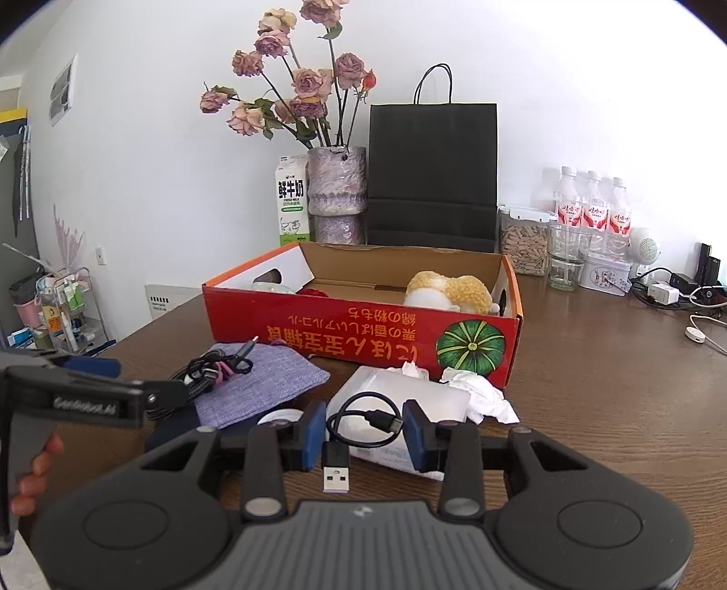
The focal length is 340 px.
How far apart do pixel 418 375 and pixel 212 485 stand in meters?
0.221

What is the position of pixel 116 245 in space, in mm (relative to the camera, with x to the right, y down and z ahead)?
(-1081, -357, 1150)

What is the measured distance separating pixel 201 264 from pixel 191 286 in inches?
4.26

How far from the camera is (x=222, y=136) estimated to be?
79.8 cm

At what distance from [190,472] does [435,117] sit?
665 millimetres

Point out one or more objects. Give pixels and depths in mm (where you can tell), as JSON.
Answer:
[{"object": "counter", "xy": [614, 386], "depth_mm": 271}, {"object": "short black USB cable", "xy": [361, 420]}, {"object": "green striped pumpkin", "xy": [470, 347], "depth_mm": 273}, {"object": "red cardboard box", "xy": [364, 338], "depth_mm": 303}]

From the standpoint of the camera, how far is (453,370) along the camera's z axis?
27.0 centimetres

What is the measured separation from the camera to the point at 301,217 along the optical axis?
72.6cm

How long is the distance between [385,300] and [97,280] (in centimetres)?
161.4

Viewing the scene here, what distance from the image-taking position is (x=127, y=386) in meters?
0.151

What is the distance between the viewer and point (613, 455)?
19.4cm

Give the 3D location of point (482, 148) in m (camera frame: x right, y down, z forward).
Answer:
(0.213, -0.322, 0.520)

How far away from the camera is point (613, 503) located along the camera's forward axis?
1.80 inches

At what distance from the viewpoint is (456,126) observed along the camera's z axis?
0.528 metres

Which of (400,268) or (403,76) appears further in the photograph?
(403,76)

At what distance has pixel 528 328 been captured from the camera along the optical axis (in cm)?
39.4

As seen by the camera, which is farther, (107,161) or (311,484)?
(107,161)

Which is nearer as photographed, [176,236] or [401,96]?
[401,96]
